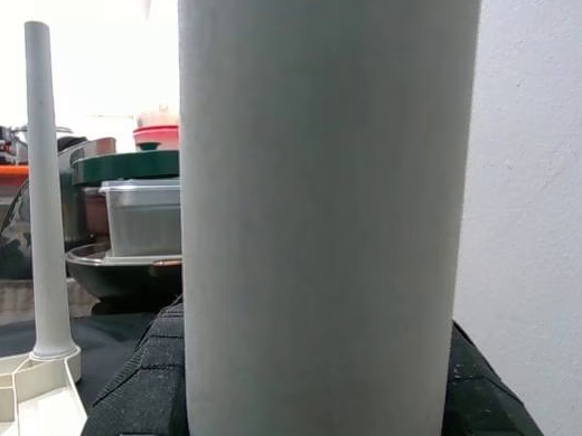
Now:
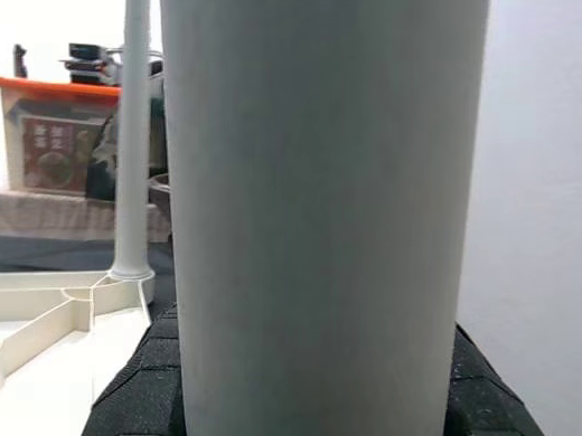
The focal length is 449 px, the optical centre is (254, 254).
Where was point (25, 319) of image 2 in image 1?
out of view
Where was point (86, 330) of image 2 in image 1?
[10, 420]
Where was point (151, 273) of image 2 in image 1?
[77, 349]
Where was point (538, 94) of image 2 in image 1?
hidden
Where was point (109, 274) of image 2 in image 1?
[30, 356]
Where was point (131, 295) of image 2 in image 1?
[57, 375]
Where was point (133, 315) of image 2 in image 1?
[62, 396]
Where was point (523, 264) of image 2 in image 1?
hidden
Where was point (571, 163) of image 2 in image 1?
hidden
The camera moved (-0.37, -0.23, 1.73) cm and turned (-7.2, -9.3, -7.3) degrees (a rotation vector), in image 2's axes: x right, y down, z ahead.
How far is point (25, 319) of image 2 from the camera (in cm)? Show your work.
Match in image 1: out of view, so can't triangulate
Estimated depth ≈ 45.8 cm
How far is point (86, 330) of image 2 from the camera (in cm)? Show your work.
Match in image 1: (10, 420)
Lens distortion: small
Without the rotation = (10, 420) rotated by (7.2, 9.3, 7.3) degrees = (90, 325)
Parallax in y = 325 - 330 = -5 px, too small to triangulate
Estimated depth ≈ 45.1 cm
